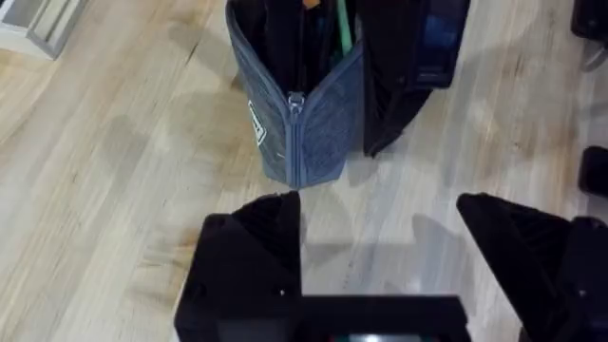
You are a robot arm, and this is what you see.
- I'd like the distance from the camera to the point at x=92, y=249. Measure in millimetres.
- ~323 millimetres
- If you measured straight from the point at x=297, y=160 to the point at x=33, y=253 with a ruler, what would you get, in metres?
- ~0.267 metres
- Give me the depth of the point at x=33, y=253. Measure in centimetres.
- ~32.5 centimetres
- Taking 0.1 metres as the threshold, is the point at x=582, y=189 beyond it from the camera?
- yes
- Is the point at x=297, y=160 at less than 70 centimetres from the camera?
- yes
